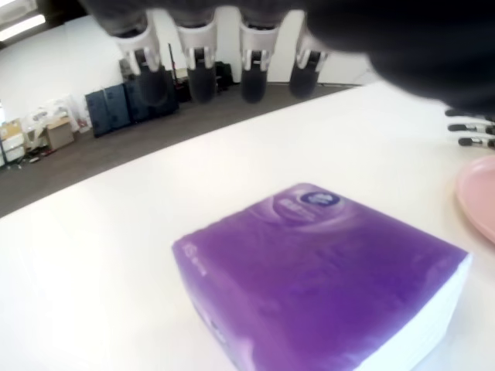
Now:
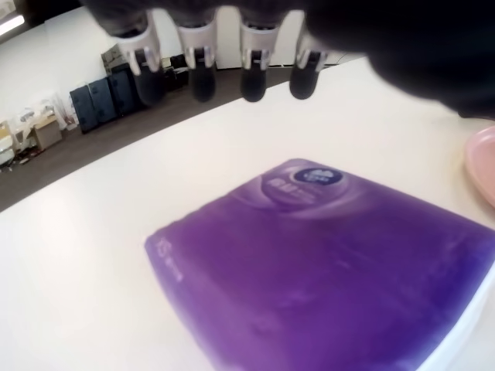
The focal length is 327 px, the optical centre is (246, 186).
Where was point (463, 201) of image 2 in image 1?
[452, 226]
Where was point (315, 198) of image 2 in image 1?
[316, 216]
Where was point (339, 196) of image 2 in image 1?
[335, 216]
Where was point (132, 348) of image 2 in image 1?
[149, 337]
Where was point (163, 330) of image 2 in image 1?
[178, 323]
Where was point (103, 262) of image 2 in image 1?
[123, 262]
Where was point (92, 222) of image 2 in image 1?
[111, 226]
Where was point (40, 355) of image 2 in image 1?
[59, 341]
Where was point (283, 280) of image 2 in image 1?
[286, 277]
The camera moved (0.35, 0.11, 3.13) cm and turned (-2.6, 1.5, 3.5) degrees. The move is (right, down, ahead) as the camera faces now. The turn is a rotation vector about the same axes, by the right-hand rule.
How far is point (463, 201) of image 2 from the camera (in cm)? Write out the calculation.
Same point in image 1: (452, 226)
Lens distortion: too large to triangulate
Estimated depth ≈ 20.2 cm
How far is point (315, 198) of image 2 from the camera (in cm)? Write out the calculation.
Same point in image 1: (316, 216)
Lens distortion: small
Without the rotation = (316, 216) rotated by (2.6, -1.5, -3.5) degrees = (308, 197)
Disparity in x = 308 − 315 = -7 px, too small to triangulate
Estimated depth ≈ 13.0 cm
